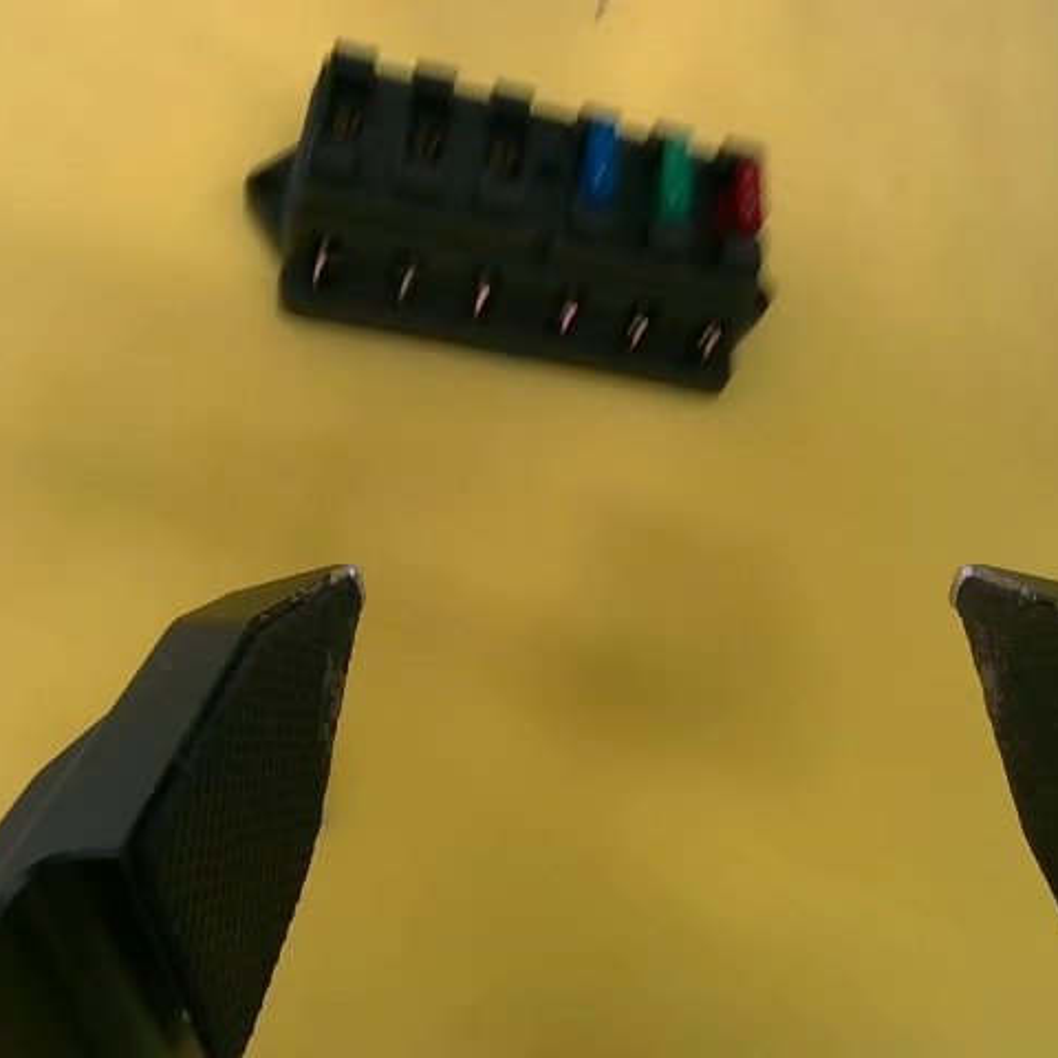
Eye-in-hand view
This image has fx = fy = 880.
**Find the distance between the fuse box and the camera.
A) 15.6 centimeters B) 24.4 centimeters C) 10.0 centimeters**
A)

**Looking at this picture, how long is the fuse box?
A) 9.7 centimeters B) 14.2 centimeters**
A)

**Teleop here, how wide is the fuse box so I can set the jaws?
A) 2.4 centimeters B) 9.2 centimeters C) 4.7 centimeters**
C)

